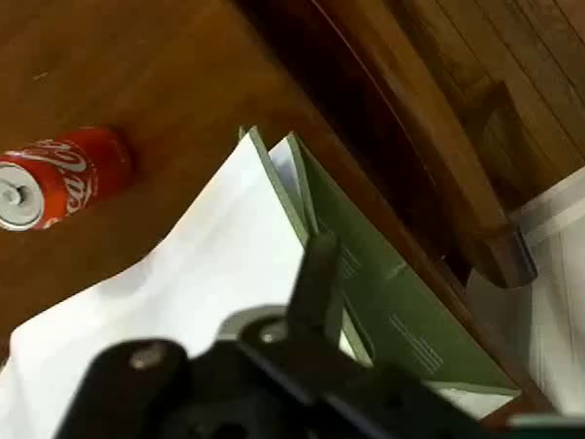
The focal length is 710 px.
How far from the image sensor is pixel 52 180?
1.791 feet

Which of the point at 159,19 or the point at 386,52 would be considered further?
the point at 159,19

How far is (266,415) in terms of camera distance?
0.115 metres

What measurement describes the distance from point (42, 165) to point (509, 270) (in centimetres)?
34.4

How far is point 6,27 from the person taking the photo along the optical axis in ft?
1.923

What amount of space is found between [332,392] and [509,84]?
108.9 centimetres

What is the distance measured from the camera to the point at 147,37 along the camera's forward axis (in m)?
0.552

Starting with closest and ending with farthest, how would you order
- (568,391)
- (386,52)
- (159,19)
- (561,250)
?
(386,52) → (159,19) → (568,391) → (561,250)

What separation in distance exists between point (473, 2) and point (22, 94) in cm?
72.5

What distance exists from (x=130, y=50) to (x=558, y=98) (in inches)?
29.85

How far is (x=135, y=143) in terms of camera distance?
1.922 ft

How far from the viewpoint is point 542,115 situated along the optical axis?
1100mm

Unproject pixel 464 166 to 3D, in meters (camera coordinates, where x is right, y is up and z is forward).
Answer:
(0.096, 0.030, 0.389)

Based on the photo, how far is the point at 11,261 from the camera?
26.09 inches

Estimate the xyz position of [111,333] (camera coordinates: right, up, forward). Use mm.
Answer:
(-133, -85, 568)

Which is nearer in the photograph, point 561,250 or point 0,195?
point 0,195

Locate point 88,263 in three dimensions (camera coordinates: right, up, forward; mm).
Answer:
(-169, -36, 638)

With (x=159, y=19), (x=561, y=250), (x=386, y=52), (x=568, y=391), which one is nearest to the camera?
(x=386, y=52)

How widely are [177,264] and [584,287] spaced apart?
20.97 inches

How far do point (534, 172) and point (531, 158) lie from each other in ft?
0.080

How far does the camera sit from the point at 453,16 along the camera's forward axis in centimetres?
109.2

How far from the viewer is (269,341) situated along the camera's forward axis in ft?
0.381

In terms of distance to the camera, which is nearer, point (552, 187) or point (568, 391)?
point (568, 391)
